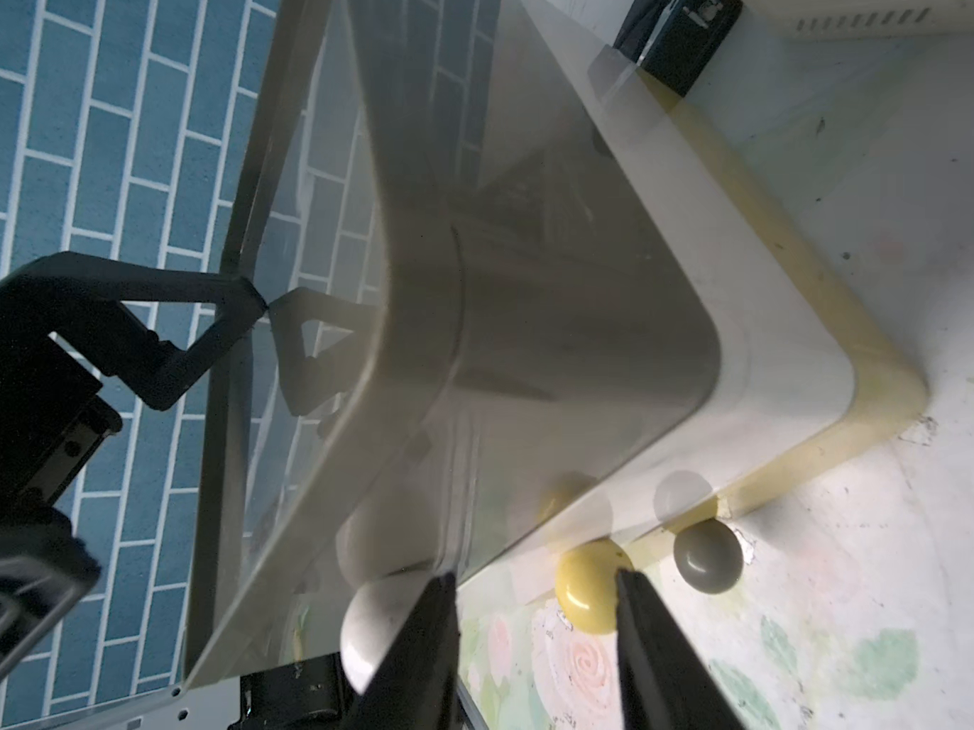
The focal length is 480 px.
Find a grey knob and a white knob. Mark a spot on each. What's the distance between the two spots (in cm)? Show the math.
Grey knob: at (706, 557), depth ≈ 20.1 cm
White knob: at (369, 618), depth ≈ 11.4 cm
Difference across the image ≈ 11.7 cm
Depth difference = 20.1 - 11.4 = 8.7 cm
Distance = sqrt(difference across the image^2 + depth difference^2) = sqrt(11.7^2 + 8.7^2) = 14.6 cm
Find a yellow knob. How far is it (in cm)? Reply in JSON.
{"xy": [589, 596], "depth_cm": 15.9}
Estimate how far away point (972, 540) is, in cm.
17.0
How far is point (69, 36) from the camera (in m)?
0.477
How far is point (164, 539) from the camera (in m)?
0.603
